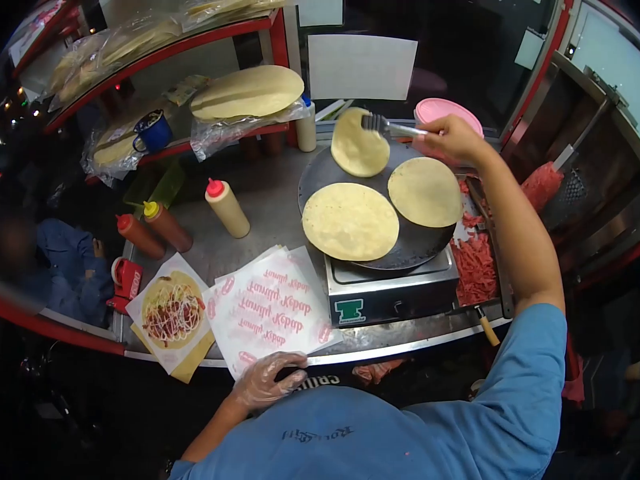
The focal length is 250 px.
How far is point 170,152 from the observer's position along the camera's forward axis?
45.3 centimetres

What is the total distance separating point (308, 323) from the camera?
20.97 inches

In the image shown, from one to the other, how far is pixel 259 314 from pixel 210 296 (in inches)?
5.43

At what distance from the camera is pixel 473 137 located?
317 millimetres

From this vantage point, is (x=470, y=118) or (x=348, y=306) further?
(x=470, y=118)

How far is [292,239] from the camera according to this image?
62.5 centimetres

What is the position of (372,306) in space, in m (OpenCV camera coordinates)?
(0.103, 0.131, 0.469)

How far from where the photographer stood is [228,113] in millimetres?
395

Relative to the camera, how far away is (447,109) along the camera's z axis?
0.60 metres

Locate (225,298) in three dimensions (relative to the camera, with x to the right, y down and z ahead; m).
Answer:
(-0.232, 0.141, 0.561)

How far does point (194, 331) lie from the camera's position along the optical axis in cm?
52.3

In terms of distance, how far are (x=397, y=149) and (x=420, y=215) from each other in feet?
0.62

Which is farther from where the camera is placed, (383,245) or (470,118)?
(470,118)

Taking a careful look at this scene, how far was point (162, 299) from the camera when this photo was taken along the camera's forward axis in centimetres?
55.3

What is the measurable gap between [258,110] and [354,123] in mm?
202

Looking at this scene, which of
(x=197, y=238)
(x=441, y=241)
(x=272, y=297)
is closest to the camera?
(x=441, y=241)

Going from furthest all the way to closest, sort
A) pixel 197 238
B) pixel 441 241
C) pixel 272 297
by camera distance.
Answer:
pixel 197 238 > pixel 272 297 > pixel 441 241

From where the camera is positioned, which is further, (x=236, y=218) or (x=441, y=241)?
(x=236, y=218)

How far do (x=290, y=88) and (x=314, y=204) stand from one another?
0.25 meters

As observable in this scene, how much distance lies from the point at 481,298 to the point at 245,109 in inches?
25.55

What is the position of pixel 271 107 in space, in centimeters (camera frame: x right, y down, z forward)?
(-9.0, -24.6, 40.5)

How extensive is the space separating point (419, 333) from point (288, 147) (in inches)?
26.54

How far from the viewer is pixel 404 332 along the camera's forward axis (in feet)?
1.68
